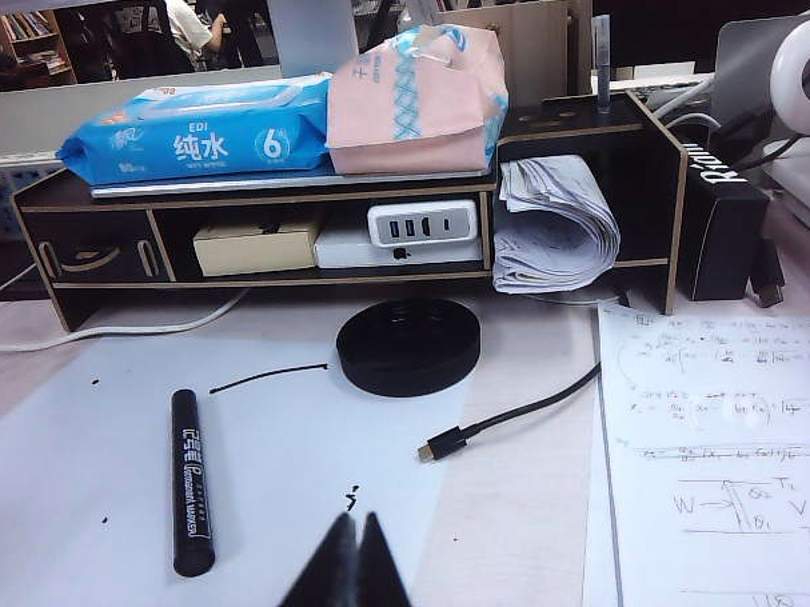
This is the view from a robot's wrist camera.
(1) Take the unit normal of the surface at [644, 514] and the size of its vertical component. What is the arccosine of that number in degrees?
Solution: 1
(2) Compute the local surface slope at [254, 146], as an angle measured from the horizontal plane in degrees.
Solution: 83
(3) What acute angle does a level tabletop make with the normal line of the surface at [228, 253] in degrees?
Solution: 1
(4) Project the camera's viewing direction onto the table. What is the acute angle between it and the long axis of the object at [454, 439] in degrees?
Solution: 67
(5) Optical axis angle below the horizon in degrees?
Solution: 29
